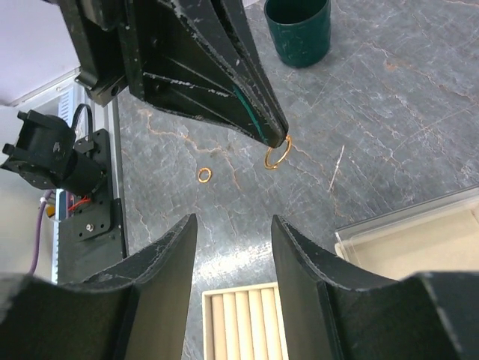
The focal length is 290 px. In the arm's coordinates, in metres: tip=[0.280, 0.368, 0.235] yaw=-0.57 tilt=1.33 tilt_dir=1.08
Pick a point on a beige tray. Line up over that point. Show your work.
Beige tray: pixel (243, 328)
Where the gripper would land: (291, 277)
Error right in the image ≈ -0.056 m
Error up in the image ≈ -0.052 m
Image right, in the arm's axes = (cos(yaw), sin(yaw)) = (cos(-0.57), sin(-0.57)) = (0.842, -0.540)
Image up, in the arm's axes = (-sin(yaw), cos(yaw)) = (0.540, 0.842)
Move = error right · image right + error up · image up = -0.056 · (0.842, -0.540) + (-0.052) · (0.540, 0.842) = (-0.075, -0.014) m
Target = tip + move = (0.280, 0.368) + (-0.075, -0.014) = (0.205, 0.354) m
Length of the move = √((-0.075)² + (-0.014)²) = 0.076 m
Lined up before moving (within 0.02 m)? 0.076 ≥ 0.02, so no
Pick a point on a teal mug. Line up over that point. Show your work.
Teal mug: pixel (300, 37)
Where the gripper would land: (291, 277)
Error right in the image ≈ 0.048 m
Error up in the image ≈ 0.304 m
Image right, in the arm's axes = (cos(yaw), sin(yaw)) = (cos(-0.57), sin(-0.57)) = (0.842, -0.540)
Image up, in the arm's axes = (-sin(yaw), cos(yaw)) = (0.540, 0.842)
Move = error right · image right + error up · image up = 0.048 · (0.842, -0.540) + 0.304 · (0.540, 0.842) = (0.205, 0.230) m
Target = tip + move = (0.280, 0.368) + (0.205, 0.230) = (0.485, 0.598) m
Length of the move = √(0.205² + 0.230²) = 0.308 m
Lined up before moving (within 0.02 m)? 0.308 ≥ 0.02, so no
